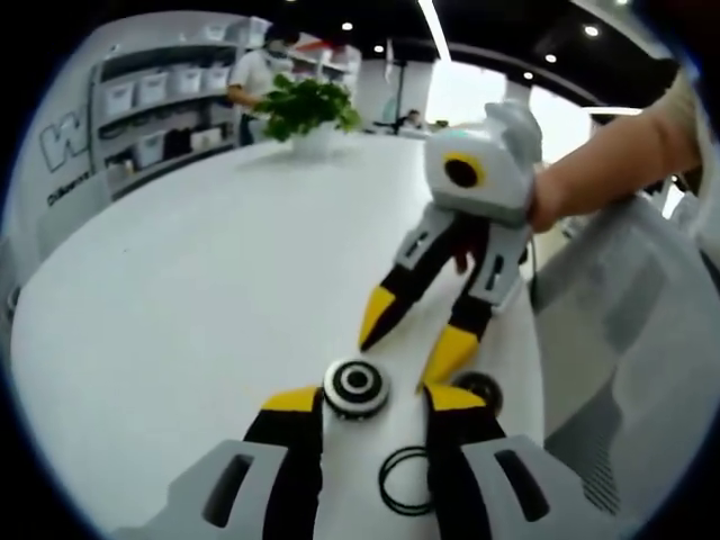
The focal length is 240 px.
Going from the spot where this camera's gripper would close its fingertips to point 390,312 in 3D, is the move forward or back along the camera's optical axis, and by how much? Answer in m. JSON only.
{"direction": "forward", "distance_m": 0.054}

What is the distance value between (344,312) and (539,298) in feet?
0.797

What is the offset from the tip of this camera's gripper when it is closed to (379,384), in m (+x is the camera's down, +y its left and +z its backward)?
(0.010, -0.004, -0.025)

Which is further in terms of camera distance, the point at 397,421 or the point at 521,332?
the point at 521,332

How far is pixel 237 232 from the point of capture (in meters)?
0.305

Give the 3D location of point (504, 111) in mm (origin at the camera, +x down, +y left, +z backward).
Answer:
(-105, -87, -107)

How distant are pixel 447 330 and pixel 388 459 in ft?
0.295

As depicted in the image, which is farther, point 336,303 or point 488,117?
point 336,303

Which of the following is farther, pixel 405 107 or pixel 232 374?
pixel 405 107

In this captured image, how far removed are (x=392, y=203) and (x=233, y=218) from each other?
279 mm

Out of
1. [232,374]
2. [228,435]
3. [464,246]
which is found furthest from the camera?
[464,246]

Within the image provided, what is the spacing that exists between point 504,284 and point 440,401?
0.085m

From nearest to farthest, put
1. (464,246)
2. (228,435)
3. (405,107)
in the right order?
(228,435)
(464,246)
(405,107)

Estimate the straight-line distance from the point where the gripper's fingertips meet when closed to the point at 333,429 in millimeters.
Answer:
48

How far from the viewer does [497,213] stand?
5.59 inches

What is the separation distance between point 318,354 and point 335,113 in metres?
0.699

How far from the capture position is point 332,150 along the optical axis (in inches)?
33.14

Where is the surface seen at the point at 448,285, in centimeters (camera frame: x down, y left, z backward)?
(1.0, -8.8, -25.1)

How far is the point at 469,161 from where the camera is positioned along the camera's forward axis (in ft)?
0.400

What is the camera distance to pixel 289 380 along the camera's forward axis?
153 mm

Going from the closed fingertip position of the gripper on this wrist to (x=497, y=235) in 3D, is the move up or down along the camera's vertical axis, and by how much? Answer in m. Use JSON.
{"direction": "up", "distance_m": 0.087}

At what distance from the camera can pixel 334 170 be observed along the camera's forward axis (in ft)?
1.916

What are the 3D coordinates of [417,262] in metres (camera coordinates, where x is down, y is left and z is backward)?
(-0.010, -0.037, -0.173)

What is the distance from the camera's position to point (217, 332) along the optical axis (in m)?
0.175

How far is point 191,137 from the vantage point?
1418 mm

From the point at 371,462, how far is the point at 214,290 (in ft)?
0.705

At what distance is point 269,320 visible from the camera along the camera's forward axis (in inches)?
7.63
